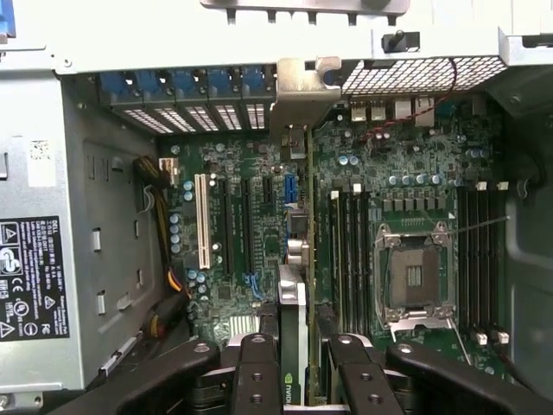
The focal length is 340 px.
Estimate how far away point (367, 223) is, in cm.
31.5
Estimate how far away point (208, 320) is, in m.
0.321
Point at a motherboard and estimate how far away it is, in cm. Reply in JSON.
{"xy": [406, 203], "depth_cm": 31.5}
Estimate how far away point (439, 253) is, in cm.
32.1
